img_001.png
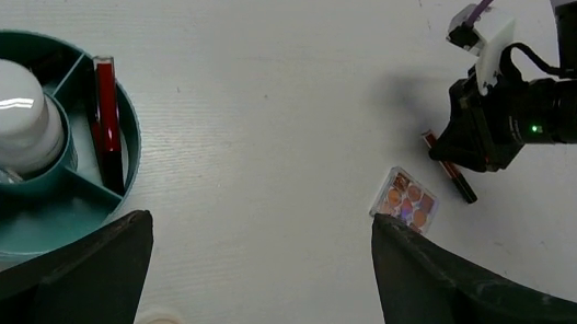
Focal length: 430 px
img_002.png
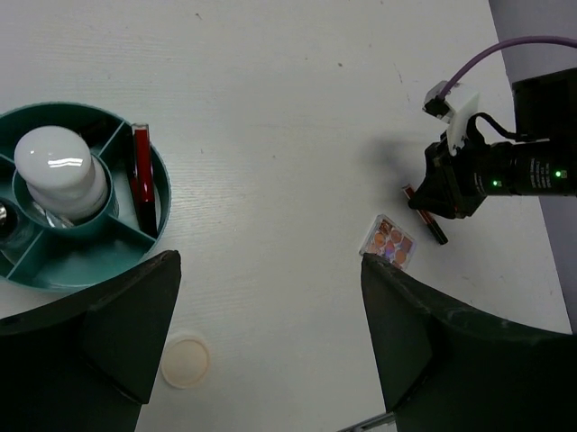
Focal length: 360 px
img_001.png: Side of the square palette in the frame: right.
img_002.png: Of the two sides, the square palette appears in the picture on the right.
